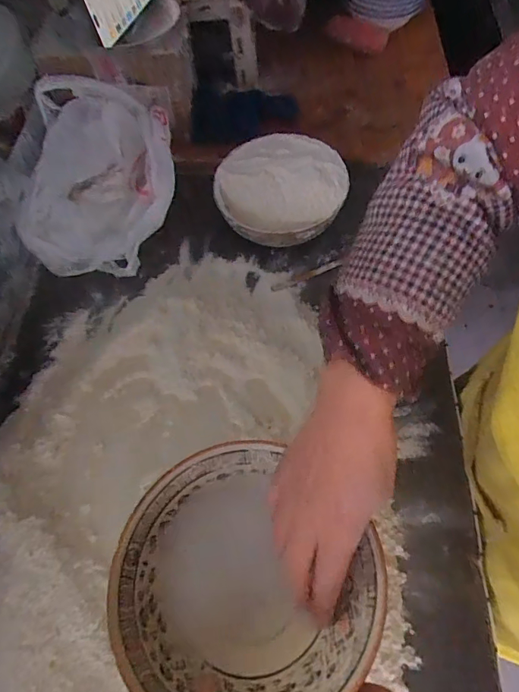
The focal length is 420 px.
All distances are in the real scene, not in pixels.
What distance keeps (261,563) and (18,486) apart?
11.46 inches

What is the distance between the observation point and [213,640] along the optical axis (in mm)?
318

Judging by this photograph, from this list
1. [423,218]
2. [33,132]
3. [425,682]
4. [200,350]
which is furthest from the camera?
[33,132]

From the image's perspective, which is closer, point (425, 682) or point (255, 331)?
point (425, 682)

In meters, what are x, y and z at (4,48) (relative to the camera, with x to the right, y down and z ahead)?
(-0.332, -0.388, 0.552)

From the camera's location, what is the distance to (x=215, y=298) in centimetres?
56.1

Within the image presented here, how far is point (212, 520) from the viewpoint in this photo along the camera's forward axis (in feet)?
1.188

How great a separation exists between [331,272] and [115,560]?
0.448 metres

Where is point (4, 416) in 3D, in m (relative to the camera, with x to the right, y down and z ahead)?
(-0.317, 0.087, 0.526)

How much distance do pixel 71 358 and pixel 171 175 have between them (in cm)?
28.1

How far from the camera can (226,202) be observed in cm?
60.6

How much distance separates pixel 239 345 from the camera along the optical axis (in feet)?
1.730

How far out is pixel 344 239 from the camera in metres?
0.630

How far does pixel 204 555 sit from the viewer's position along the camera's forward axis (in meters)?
0.348

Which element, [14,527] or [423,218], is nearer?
[423,218]

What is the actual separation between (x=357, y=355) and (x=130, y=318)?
1.211 feet

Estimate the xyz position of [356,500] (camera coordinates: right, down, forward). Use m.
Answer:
(0.063, 0.101, 0.277)

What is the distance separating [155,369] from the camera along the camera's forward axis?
528mm

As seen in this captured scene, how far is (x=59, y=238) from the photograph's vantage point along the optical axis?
57.4 centimetres

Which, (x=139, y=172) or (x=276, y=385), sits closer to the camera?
(x=276, y=385)

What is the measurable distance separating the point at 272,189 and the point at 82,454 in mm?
427

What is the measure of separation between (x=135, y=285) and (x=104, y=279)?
4.4 cm

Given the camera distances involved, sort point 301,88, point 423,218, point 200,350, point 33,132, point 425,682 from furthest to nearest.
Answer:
point 301,88, point 33,132, point 200,350, point 425,682, point 423,218
